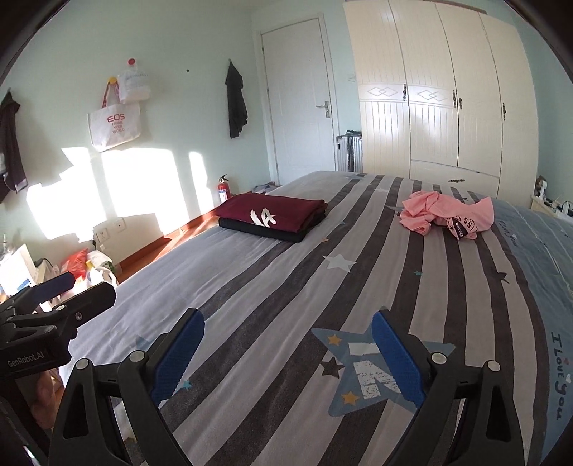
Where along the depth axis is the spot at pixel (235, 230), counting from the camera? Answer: approx. 63.9 cm
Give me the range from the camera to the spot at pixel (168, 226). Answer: approx. 172.0 cm
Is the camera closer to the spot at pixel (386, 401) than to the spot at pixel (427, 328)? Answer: yep
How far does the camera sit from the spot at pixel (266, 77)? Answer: approx. 212.5 cm
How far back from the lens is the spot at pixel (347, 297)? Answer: approx. 35.7 cm
